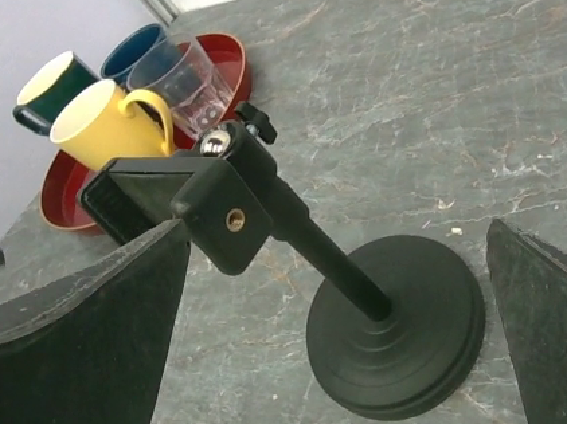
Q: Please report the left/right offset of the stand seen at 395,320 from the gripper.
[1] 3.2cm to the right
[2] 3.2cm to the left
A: [1]
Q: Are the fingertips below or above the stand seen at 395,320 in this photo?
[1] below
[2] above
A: [2]
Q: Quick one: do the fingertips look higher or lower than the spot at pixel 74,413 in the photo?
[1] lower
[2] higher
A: [2]
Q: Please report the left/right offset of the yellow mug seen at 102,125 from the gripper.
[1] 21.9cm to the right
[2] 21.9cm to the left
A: [2]
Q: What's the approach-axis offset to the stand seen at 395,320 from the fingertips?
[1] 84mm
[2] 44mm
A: [2]
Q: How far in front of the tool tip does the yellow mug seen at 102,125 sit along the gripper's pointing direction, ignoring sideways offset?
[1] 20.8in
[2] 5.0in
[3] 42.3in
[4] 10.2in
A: [4]
